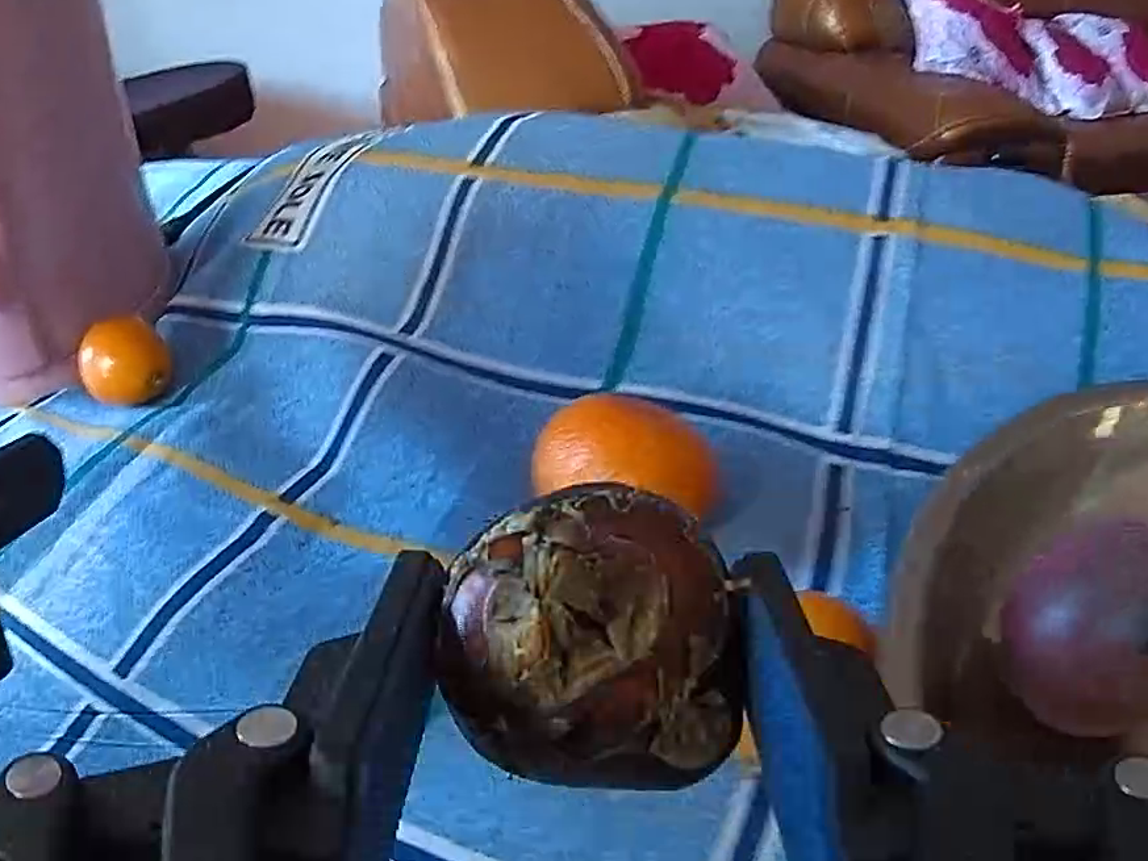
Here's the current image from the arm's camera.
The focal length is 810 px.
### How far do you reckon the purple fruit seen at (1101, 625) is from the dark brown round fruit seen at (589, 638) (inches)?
4.5 in or so.

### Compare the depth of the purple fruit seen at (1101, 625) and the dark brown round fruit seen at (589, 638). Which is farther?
Looks like the purple fruit.

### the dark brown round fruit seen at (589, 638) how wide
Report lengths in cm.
I'd put it at 3.9 cm.

